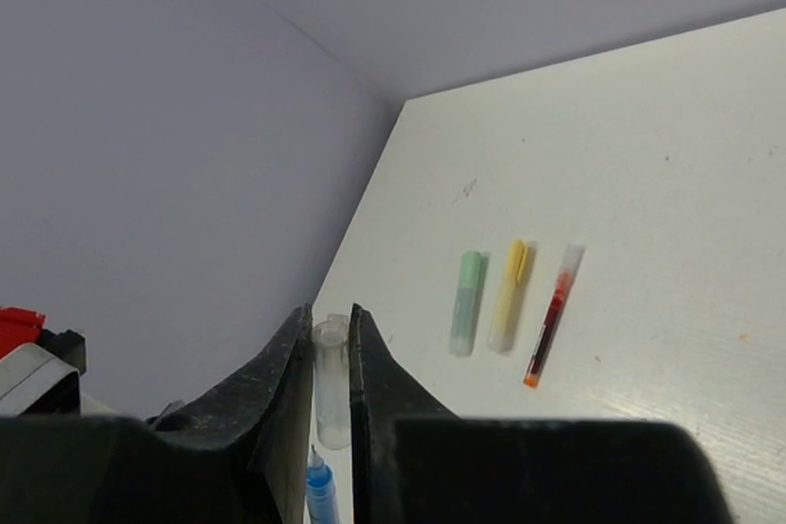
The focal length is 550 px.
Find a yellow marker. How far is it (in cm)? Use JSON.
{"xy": [518, 253], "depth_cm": 56.1}
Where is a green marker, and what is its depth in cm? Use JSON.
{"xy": [462, 332], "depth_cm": 58.5}
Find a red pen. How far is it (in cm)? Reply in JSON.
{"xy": [573, 250], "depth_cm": 52.8}
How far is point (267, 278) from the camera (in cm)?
87.7
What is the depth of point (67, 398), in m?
0.209
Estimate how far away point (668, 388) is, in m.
0.407
